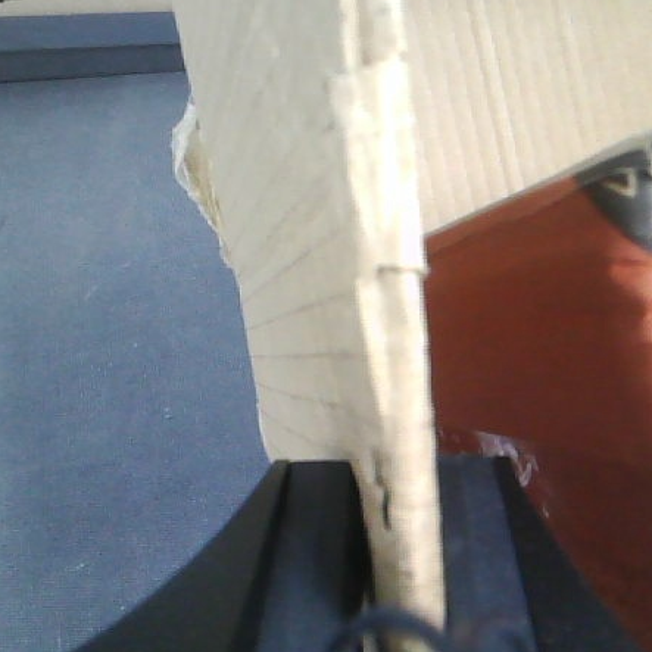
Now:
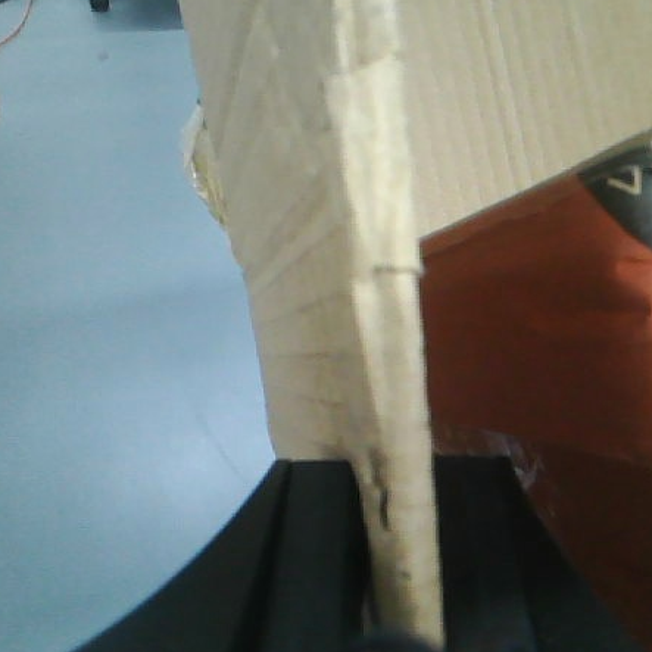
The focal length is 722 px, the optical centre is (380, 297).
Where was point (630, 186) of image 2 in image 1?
[625, 188]
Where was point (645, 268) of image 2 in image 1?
[640, 270]
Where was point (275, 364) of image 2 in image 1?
[272, 361]
